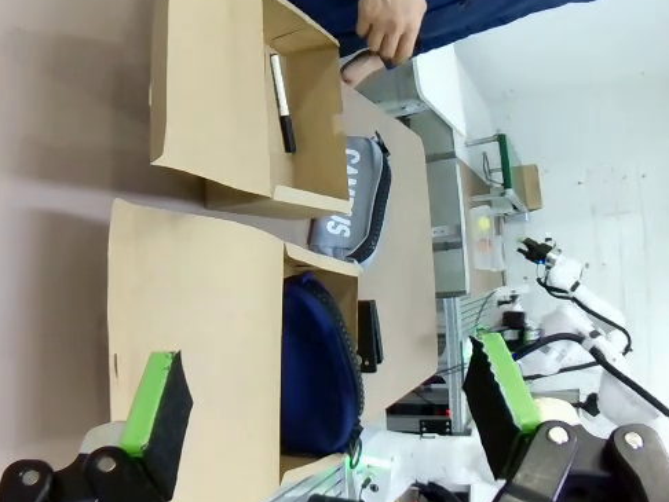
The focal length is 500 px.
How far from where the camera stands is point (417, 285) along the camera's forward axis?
3.616ft

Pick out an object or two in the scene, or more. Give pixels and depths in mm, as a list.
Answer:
- navy case (317, 366): 560 mm
- marker (282, 102): 647 mm

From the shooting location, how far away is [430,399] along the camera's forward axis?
89.16 inches

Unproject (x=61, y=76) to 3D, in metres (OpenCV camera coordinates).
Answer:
(-0.226, -0.144, 0.354)

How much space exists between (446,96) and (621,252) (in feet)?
7.06

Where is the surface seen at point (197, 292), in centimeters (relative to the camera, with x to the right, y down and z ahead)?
(-10.5, 3.2, 37.5)

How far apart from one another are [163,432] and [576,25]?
10.257ft

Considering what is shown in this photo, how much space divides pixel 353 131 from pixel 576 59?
9.017 feet

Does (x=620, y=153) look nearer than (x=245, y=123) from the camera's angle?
No

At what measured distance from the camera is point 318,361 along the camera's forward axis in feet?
1.83

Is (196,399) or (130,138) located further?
(130,138)

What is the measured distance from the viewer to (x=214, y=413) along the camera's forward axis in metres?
0.37

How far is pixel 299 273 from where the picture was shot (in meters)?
0.60

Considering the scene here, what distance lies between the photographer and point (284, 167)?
0.66 m

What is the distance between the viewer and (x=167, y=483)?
10.3 cm

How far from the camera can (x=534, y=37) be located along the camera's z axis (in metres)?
2.71

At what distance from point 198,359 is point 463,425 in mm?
1974

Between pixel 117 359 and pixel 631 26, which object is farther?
pixel 631 26
